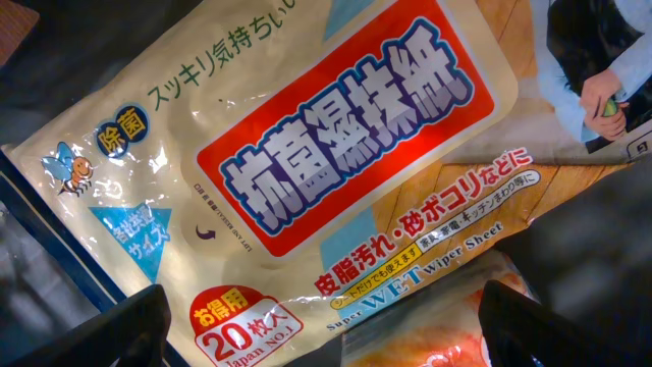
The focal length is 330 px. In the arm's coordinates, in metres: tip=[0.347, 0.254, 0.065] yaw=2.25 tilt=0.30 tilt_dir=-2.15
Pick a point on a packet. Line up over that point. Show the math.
Packet: at (248, 181)
Spot straight below the gripper: (328, 277)
Error right in the image ~ -0.025 m
Error up in the image ~ 0.032 m
Image right, in the arm's axes = (cos(yaw), sin(yaw)) = (cos(2.25), sin(2.25)) = (-0.628, 0.778)
Image up, in the arm's axes = (-sin(yaw), cos(yaw)) = (-0.778, -0.628)
Move = error right * image right + error up * image up = -0.025 * (-0.628, 0.778) + 0.032 * (-0.778, -0.628) = (-0.009, -0.040) m
New position = tip + move = (0.347, 0.254) + (-0.009, -0.040) = (0.338, 0.214) m
Distance to move = sqrt((-0.009)**2 + (-0.040)**2) = 0.041 m
Lined up before the move (within 0.02 m)? 0.041 >= 0.02, so no
